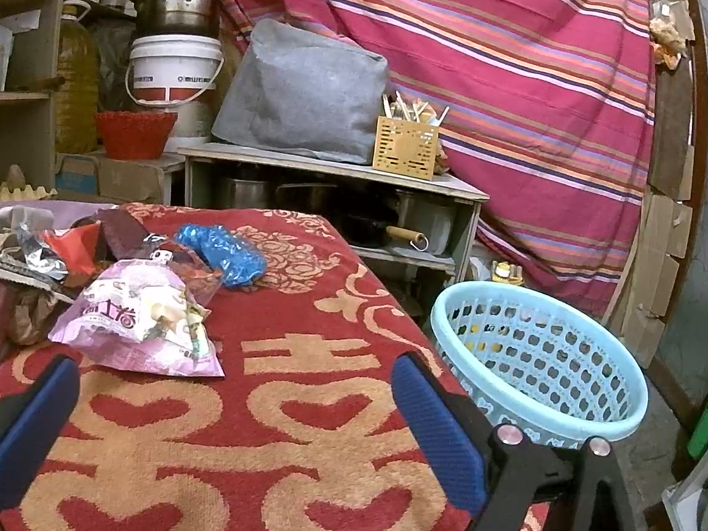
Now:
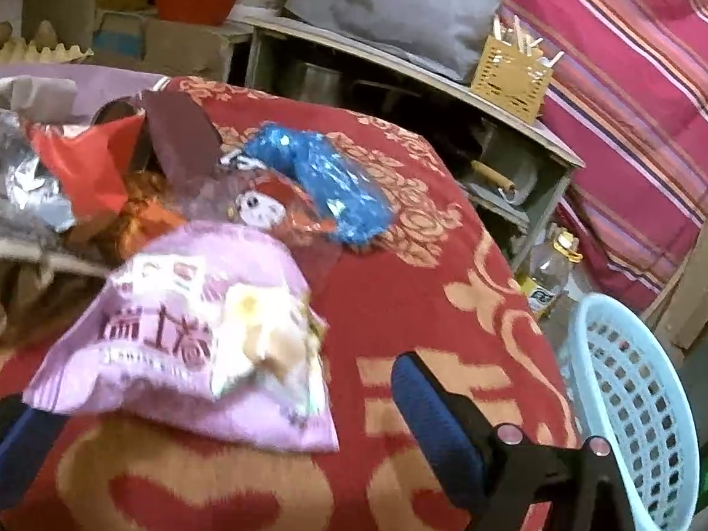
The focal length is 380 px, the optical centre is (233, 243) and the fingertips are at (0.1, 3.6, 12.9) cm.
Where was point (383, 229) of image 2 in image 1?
[263, 273]
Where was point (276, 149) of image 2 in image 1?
[188, 239]
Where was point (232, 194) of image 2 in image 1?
[147, 254]
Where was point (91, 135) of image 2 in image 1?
[70, 234]
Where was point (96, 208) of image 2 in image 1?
[78, 271]
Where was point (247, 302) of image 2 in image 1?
[150, 294]
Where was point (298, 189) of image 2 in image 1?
[202, 259]
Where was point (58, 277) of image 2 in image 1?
[59, 302]
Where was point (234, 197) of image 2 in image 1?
[149, 255]
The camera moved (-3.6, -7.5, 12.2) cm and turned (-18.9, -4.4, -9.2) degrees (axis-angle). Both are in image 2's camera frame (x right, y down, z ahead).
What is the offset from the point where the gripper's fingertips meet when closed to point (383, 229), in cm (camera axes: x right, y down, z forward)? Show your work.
Match in image 1: (263, 273)
Lens distortion: too large to triangulate
Depth by eye ≈ 22.2 cm
Right of the camera ≈ 9.3 cm
Down from the camera ≈ -0.9 cm
Offset = (right, down, depth) - fingertips = (9.3, -0.9, 22.2) - (0.1, 3.6, 12.9) = (9.2, -4.5, 9.3) cm
If I closed now, would that point be between the fingertips? no
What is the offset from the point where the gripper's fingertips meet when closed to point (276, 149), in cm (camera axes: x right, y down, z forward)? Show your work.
Match in image 1: (188, 239)
Lens distortion: small
Without the rotation = (188, 239) rotated by (18.9, 4.4, 9.2) degrees = (227, 104)
Shift in x = 227 - 276 = -49 px
Pixels from centre = 227 - 233 = -6 px
Depth = (focal length * move right - pixels from centre * move ahead) / shift = (380 * (-3.6) - (-6) * 12.2) / (-49) = (-1368 - (-73.2)) / (-49) = -1294.8 / (-49) = 26.4 cm
Right of the camera ≈ 3.1 cm
Down from the camera ≈ -6.7 cm
Offset = (right, down, depth) - fingertips = (3.1, -6.7, 26.4) - (0.1, 3.6, 12.9) = (3.0, -10.3, 13.5) cm
If I closed now, would that point be between the fingertips? no
